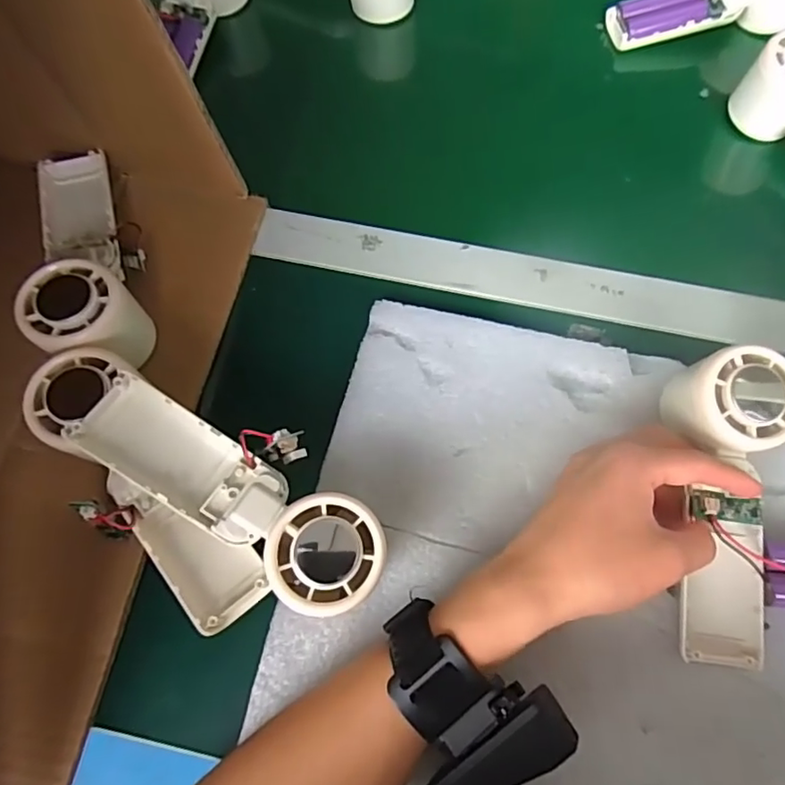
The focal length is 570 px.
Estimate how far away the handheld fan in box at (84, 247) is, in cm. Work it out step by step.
Edge pixels: (74, 156), (135, 368)
Physical size ≈ 14.1 cm
Size in pixels = √((135 - 74)² + (368 - 156)²) = 221 px
Distance = focal length · physical size / size in pixels = 570 · 14.1 / 221 = 36.4 cm
